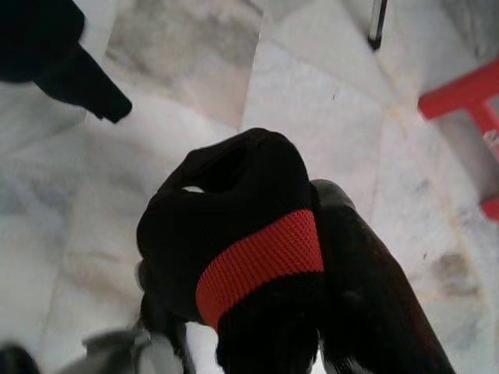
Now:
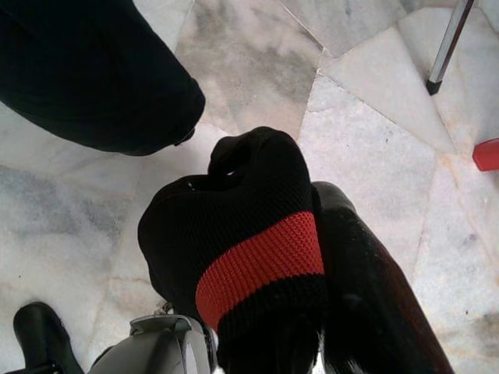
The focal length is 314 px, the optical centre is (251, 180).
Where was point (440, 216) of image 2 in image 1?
[392, 167]
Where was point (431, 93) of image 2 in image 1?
[373, 50]
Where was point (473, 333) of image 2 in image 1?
[432, 274]
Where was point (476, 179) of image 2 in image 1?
[423, 128]
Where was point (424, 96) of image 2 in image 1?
[366, 53]
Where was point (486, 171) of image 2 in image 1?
[433, 119]
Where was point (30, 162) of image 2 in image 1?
out of view
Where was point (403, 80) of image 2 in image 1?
[345, 39]
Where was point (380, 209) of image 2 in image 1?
[333, 163]
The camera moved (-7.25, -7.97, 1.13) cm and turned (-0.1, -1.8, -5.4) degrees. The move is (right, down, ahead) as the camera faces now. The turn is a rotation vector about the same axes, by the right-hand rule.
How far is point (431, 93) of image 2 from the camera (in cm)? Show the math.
Match in image 1: (373, 50)
Lens distortion: small
Corrected for the turn = (373, 50) rotated by (0.1, 1.8, 5.4) degrees = (397, 60)
Parallax in x = 397 - 431 = -34 px
Pixels from centre = 397 - 251 = 146 px
Depth = (focal length · move right - pixels from centre · move ahead) / parallax = (314 · (-7.25) - 146 · 1.13) / (-34) = (-2276.5 - 164.98) / (-34) = -2441.48 / (-34) = 71.8 cm
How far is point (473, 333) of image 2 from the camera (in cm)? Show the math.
Match in image 1: (432, 274)
Lens distortion: small
Corrected for the turn = (432, 274) rotated by (0.1, 1.8, 5.4) degrees = (435, 293)
Parallax in y = 293 - 333 = -40 px
Pixels from centre = 293 - 180 = 113 px
Depth = (focal length · move down - pixels from centre · move ahead) / parallax = (314 · (-7.97) - 113 · 1.13) / (-40) = (-2502.58 - 127.69) / (-40) = -2630.27 / (-40) = 65.8 cm
